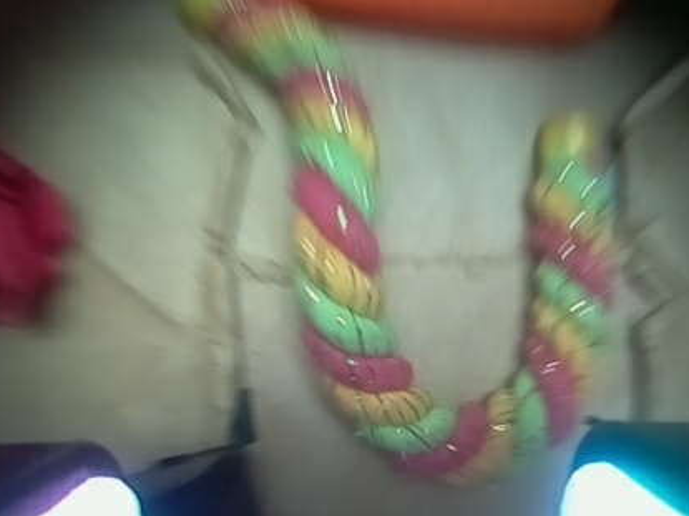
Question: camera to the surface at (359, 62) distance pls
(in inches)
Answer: About 5.5 inches.

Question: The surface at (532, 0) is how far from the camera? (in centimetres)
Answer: About 12.9 centimetres.

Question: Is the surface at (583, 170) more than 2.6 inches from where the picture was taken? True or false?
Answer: True.

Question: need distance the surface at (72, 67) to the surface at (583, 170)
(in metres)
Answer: About 0.128 metres.

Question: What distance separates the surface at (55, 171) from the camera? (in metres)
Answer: About 0.133 metres.

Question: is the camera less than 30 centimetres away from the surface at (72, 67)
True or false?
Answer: True.

